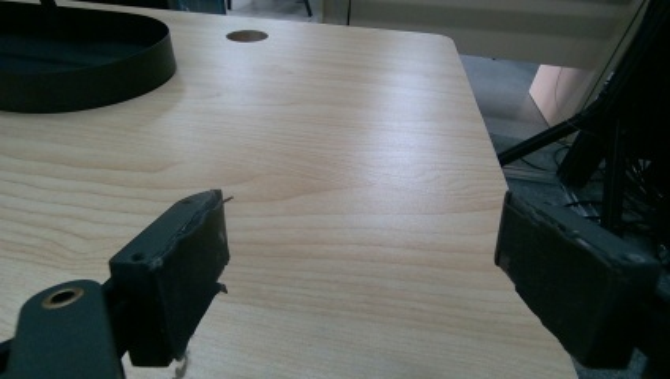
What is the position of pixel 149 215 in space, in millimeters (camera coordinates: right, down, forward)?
(-95, 14, 176)

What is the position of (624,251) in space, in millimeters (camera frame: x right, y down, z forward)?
(54, 12, 64)

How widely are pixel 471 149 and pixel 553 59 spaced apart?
153.0 cm

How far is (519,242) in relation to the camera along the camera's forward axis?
0.085m

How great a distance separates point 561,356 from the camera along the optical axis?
0.129m

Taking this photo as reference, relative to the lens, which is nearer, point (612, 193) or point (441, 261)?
point (441, 261)

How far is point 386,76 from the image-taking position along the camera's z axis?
335mm

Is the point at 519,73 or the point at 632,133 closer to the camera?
the point at 632,133

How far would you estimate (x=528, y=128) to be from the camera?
1.639 meters

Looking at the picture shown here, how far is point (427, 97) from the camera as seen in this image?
0.994 feet

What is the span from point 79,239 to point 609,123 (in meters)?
1.456

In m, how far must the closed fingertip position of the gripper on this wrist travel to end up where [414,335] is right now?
0.059

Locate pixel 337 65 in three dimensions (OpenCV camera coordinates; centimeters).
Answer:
(0.3, -12.7, 35.2)

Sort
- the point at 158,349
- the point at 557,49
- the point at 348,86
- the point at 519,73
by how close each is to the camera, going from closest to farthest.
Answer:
1. the point at 158,349
2. the point at 348,86
3. the point at 557,49
4. the point at 519,73

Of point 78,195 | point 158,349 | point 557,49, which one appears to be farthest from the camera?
point 557,49

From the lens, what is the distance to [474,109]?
0.288 metres

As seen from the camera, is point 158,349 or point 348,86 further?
point 348,86

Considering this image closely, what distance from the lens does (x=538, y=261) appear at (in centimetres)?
7.9

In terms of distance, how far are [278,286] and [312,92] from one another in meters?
0.198

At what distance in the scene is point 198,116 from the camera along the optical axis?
10.14 inches

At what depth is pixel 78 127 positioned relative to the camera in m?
0.239

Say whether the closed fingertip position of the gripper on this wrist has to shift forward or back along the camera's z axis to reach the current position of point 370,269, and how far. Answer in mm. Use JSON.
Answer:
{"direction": "forward", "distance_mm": 44}

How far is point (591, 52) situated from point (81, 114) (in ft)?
5.693

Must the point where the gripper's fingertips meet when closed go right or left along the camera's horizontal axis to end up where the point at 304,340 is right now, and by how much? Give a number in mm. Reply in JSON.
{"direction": "left", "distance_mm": 20}

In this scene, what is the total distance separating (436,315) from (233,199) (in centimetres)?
11.8

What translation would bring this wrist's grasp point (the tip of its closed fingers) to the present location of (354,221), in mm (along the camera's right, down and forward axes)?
(2, 11, 67)

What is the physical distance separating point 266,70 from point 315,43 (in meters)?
0.101
